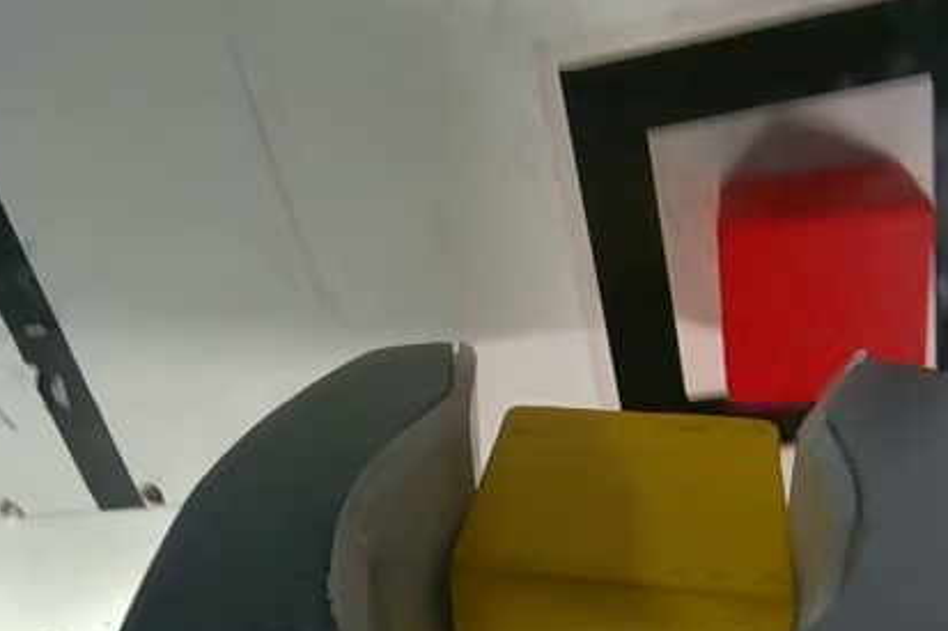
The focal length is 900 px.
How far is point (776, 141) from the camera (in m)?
0.206
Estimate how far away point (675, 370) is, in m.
0.240
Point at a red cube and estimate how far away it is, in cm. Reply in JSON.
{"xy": [822, 248], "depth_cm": 17.6}
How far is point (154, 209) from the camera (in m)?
0.255
